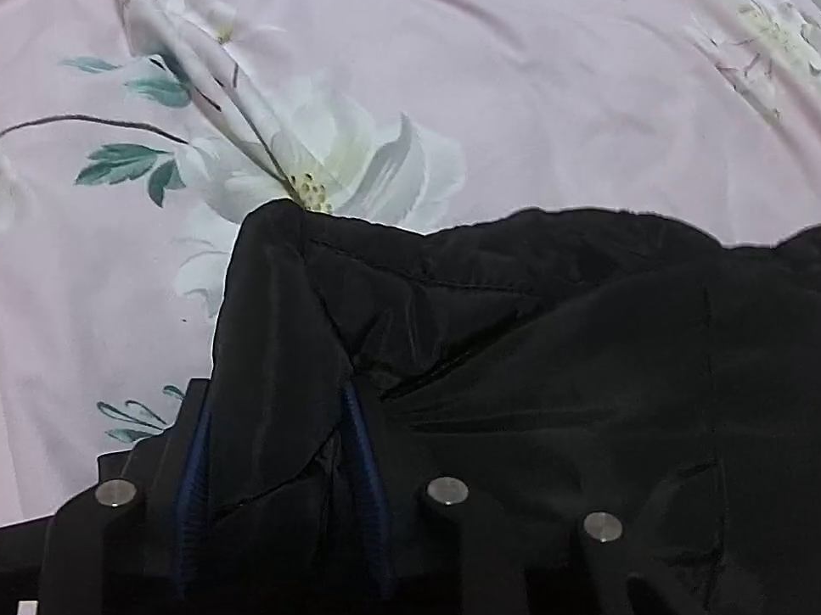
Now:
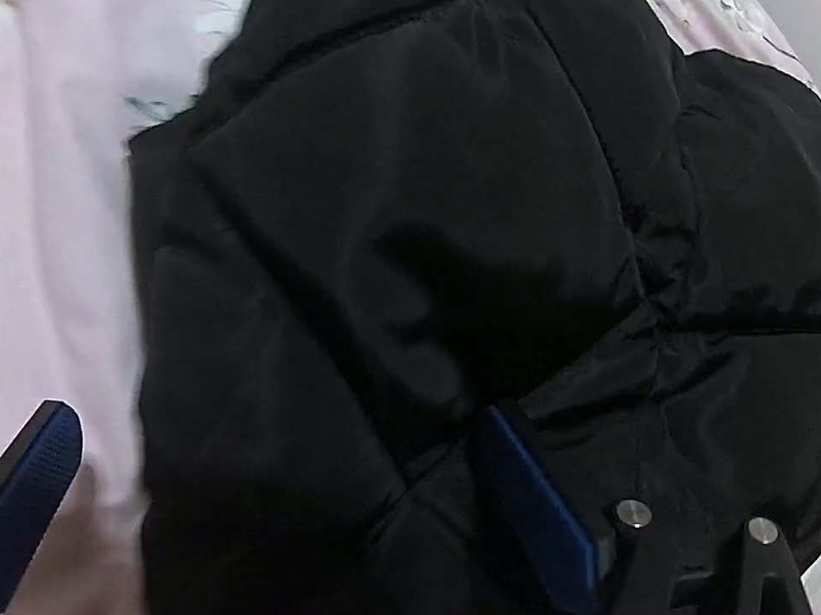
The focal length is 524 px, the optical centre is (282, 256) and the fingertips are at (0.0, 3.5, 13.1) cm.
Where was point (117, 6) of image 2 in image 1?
[81, 279]
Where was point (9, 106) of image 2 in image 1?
out of view
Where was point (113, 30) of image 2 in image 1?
[78, 314]
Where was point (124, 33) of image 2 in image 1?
[89, 318]
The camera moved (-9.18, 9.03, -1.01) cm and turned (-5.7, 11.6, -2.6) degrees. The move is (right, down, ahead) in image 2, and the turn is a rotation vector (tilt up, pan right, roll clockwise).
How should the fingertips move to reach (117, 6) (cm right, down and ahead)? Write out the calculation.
Match in image 1: (81, 279)
Lens distortion: too large to triangulate
Depth by eye ≈ 16.7 cm
Right of the camera ≈ -6.0 cm
Down from the camera ≈ -9.1 cm
From the fingertips = (right, down, depth) - fingertips = (-6.0, -9.1, 16.7) - (0.0, 3.5, 13.1) = (-6.0, -12.6, 3.6) cm
Between the fingers? no
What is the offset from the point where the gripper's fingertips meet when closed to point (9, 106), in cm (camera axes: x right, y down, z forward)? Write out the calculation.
Match in image 1: out of view, so can't triangulate
Depth by eye ≈ 15.3 cm
Right of the camera ≈ -9.1 cm
Down from the camera ≈ -5.0 cm
From the fingertips = (right, down, depth) - fingertips = (-9.1, -5.0, 15.3) - (0.0, 3.5, 13.1) = (-9.1, -8.5, 2.2) cm
Between the fingers? no
